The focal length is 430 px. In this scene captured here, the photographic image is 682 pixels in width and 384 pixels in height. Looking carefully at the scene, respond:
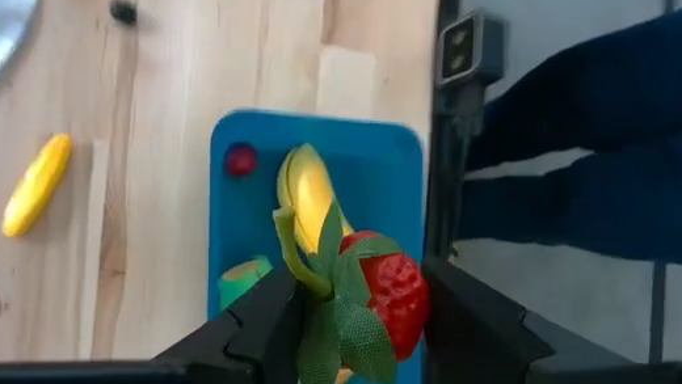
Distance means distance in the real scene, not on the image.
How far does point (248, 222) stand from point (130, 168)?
0.08m

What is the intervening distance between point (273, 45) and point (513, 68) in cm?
138.6

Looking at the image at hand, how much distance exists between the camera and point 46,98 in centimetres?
25.3

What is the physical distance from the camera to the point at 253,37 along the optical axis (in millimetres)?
299

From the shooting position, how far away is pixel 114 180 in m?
0.26

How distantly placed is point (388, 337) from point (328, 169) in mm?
230

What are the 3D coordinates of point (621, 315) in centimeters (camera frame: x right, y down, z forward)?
(103.0, 45.4, 156.3)

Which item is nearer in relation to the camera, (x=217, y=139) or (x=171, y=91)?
(x=217, y=139)

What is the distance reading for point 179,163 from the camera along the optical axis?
0.912ft

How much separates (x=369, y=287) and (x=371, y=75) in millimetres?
266

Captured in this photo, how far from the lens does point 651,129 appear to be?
0.59 meters

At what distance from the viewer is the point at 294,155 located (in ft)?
0.92

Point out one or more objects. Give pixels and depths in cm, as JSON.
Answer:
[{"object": "red toy strawberry", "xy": [392, 291], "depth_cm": 8.7}, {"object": "yellow banana", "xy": [307, 194], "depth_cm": 27.2}, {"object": "teal tupperware", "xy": [396, 148], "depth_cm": 27.2}]

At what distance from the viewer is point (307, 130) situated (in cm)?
25.5

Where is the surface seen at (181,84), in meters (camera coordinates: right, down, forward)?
(-0.106, -0.071, 0.281)

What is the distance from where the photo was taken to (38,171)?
0.24 meters

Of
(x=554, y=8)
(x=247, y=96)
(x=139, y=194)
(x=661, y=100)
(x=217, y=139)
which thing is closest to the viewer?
(x=217, y=139)

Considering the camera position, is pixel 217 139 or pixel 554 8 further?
pixel 554 8
